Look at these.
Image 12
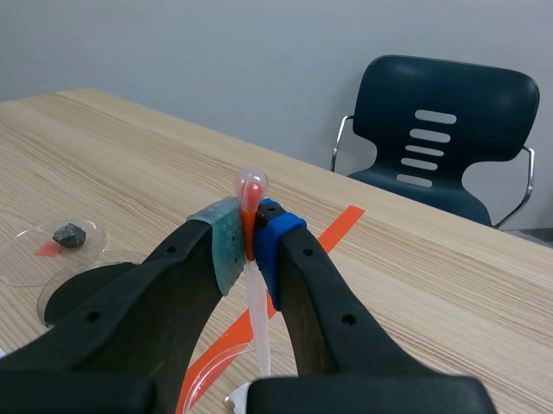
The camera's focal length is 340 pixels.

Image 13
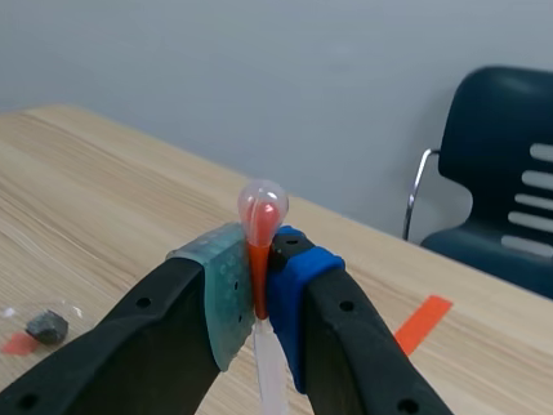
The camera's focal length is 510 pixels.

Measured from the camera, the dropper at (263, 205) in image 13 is 117 mm away.
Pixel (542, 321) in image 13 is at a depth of 399 mm.
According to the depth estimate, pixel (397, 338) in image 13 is 373 mm from the camera.
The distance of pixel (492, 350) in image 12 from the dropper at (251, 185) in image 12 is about 254 mm.
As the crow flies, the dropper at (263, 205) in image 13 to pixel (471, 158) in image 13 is 943 mm.
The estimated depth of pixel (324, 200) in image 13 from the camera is 1218 mm.
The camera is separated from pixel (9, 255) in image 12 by 303 mm.
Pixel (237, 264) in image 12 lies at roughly 120 mm from the camera.
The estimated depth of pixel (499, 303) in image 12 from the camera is 299 mm.
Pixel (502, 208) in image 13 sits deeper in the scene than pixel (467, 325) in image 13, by 625 mm.
